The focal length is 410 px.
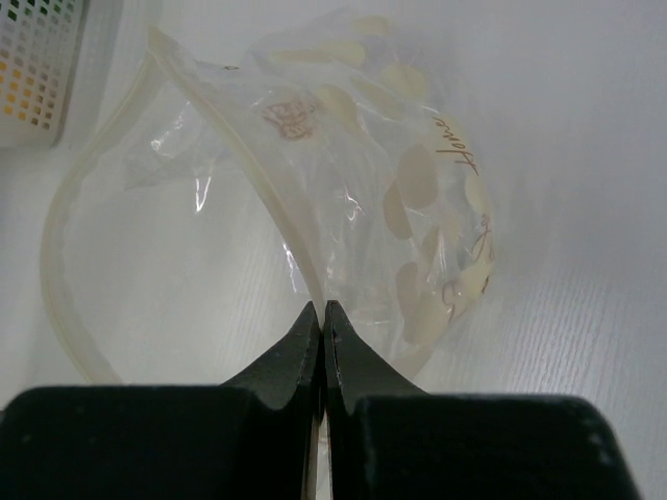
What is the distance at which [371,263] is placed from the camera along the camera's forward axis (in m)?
0.279

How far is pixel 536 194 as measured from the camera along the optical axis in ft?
0.859

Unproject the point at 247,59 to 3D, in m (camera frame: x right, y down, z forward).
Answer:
(-0.071, -0.160, 0.336)

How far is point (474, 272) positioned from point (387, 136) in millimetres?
110

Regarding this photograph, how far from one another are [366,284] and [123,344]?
0.231 meters

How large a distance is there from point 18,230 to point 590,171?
0.509 m

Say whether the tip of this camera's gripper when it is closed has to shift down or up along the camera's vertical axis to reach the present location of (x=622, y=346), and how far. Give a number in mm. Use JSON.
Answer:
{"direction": "down", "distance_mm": 35}

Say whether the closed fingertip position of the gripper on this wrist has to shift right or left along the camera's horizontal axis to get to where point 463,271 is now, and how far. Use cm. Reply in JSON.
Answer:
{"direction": "right", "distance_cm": 8.9}

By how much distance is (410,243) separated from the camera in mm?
274

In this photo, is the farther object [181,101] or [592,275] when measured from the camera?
[181,101]

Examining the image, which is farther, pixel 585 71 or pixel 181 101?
pixel 181 101

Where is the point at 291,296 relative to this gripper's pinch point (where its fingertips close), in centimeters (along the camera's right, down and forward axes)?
(-2.8, 1.2, 16.2)

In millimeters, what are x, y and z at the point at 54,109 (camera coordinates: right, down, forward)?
(-269, -139, 389)

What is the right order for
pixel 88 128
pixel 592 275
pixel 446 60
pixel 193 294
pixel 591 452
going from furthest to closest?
pixel 88 128 > pixel 193 294 > pixel 446 60 > pixel 592 275 > pixel 591 452

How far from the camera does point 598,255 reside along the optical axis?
0.248 meters

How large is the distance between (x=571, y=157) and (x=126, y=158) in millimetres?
359

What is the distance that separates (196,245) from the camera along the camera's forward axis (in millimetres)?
342

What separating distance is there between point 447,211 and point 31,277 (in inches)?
15.80

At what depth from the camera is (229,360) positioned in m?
0.325

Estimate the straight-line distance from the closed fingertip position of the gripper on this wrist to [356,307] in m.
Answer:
0.133

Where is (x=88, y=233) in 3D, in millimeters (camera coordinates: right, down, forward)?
(-231, -19, 381)

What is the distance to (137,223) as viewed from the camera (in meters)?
0.364

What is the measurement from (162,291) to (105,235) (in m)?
0.083

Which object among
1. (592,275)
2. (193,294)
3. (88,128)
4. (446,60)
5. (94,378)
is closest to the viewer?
(592,275)

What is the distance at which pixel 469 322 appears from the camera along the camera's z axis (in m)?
0.269

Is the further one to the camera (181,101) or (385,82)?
(181,101)

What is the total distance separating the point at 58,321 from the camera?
0.385 m
